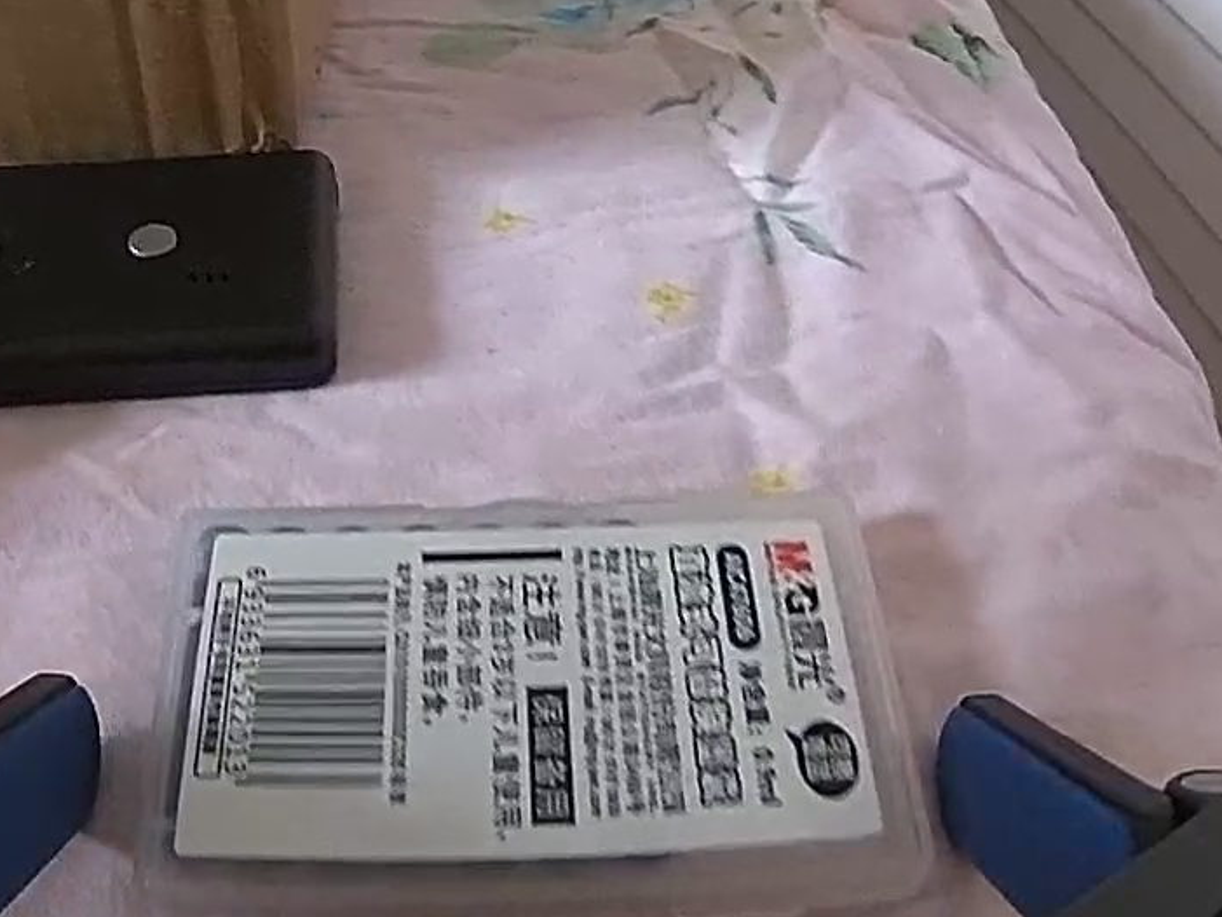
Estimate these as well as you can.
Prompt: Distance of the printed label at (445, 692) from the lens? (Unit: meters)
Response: 0.151 meters

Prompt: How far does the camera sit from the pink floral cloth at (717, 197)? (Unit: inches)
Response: 8.8 inches

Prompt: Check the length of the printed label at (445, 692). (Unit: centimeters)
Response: 8.0 centimeters

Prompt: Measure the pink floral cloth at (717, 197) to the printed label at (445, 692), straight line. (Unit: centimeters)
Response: 11.0 centimeters

